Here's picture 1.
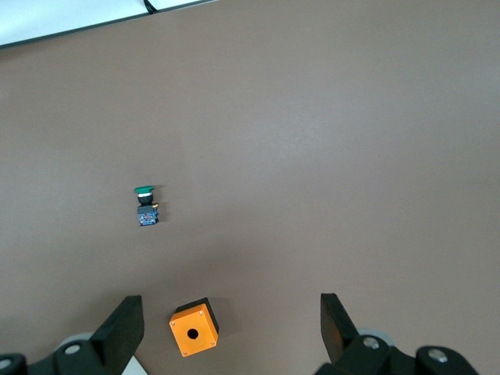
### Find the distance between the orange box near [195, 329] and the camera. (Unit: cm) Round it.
~59 centimetres

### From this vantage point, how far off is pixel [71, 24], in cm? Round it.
~60 centimetres

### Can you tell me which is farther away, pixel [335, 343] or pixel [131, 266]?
pixel [131, 266]

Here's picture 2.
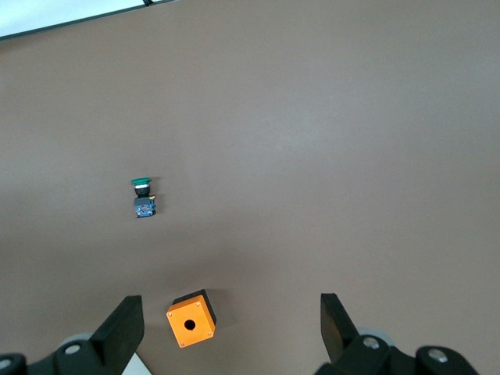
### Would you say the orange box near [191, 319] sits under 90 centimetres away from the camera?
yep

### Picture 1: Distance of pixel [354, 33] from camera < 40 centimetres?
nope

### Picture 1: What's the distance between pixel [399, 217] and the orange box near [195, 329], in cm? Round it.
~47 centimetres

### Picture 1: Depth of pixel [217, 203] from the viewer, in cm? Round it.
~63 centimetres

